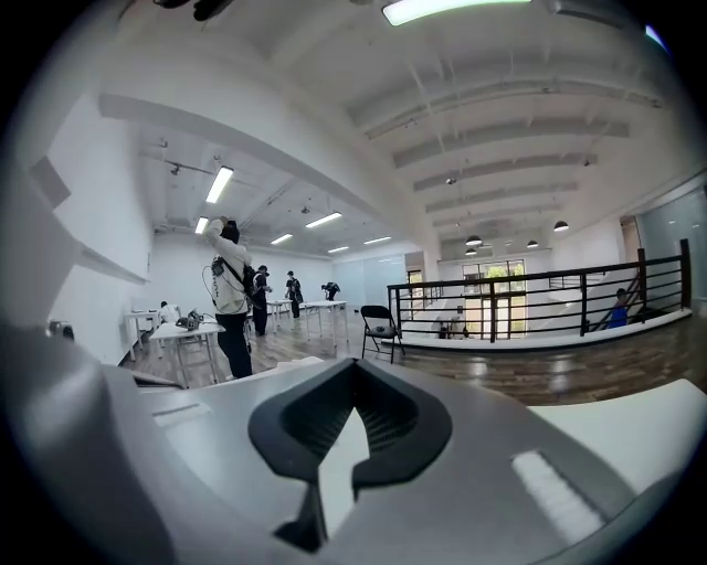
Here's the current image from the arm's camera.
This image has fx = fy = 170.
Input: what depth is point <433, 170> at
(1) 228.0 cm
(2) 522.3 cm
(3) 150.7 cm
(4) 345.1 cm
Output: (4)
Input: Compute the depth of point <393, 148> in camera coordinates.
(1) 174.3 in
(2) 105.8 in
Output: (2)
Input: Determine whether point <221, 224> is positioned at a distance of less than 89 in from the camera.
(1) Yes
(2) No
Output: (1)
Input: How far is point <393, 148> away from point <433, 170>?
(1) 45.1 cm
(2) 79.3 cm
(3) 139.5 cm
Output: (3)
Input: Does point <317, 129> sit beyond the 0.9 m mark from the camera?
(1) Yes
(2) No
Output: (1)
